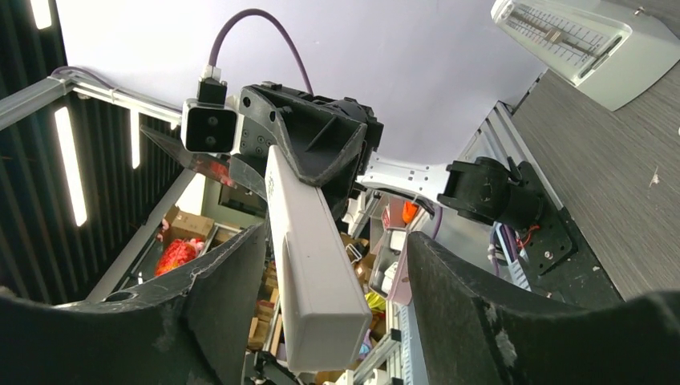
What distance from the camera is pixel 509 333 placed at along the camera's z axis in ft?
0.191

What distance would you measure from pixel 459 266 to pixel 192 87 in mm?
820

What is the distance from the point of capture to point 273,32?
69.6 cm

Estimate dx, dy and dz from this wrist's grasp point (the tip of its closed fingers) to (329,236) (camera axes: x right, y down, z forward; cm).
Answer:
(-0.2, 0.2, 0.3)

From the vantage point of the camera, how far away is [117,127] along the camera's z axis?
125.93 inches

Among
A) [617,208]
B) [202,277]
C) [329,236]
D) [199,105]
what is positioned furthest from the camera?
[617,208]

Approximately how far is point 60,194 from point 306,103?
3325 millimetres

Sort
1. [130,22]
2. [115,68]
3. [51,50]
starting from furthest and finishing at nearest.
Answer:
[51,50], [115,68], [130,22]

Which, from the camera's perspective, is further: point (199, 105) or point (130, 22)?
point (130, 22)

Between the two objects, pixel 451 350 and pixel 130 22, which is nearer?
pixel 451 350

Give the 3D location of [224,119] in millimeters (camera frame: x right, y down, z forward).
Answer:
(-100, -64, 296)

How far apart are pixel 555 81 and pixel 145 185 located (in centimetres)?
432.9

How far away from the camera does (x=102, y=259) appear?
12.149 feet

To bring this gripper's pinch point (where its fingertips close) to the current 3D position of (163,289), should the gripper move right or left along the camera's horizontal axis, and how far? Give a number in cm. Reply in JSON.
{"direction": "left", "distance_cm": 3.7}

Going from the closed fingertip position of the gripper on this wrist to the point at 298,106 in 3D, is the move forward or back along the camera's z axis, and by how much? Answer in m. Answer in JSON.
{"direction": "forward", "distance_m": 0.106}

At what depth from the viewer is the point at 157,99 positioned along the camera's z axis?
811 millimetres

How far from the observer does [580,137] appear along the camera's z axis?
490mm

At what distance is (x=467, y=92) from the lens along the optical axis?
2.425ft

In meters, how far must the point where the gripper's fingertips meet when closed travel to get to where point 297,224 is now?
0.017

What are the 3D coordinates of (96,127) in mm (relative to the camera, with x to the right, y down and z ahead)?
(-2096, -569, 2932)

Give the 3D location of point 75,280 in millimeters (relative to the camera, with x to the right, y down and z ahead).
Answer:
(-2631, 855, 3389)

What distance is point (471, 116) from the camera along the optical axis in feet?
2.545

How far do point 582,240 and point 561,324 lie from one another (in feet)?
1.563

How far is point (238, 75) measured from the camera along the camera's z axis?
2.504 ft

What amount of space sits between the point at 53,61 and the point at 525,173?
2.873 metres

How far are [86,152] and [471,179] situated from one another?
3.412m

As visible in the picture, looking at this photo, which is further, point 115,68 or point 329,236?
point 115,68
